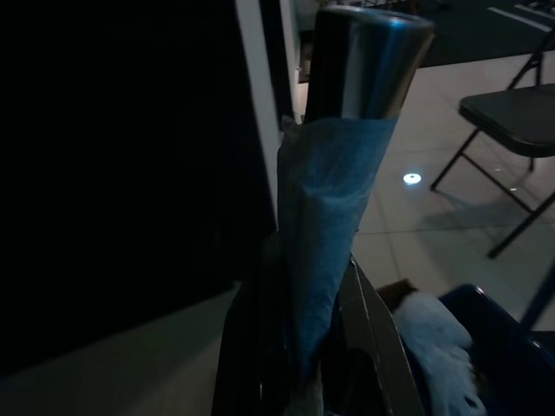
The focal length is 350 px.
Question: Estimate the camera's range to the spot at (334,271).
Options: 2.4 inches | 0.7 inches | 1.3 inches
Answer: 2.4 inches

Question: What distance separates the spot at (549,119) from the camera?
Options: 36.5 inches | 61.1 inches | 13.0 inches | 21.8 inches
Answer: 36.5 inches

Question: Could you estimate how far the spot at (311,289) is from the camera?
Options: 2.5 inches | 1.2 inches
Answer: 2.5 inches

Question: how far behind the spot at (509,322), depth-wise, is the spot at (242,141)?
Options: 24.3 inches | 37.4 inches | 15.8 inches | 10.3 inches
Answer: 10.3 inches

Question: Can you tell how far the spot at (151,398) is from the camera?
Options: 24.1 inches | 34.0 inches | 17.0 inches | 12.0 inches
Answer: 34.0 inches

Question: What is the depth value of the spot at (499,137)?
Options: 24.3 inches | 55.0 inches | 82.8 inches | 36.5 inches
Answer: 36.5 inches

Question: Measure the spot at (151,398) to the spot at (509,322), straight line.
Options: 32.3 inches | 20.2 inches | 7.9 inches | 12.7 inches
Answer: 32.3 inches

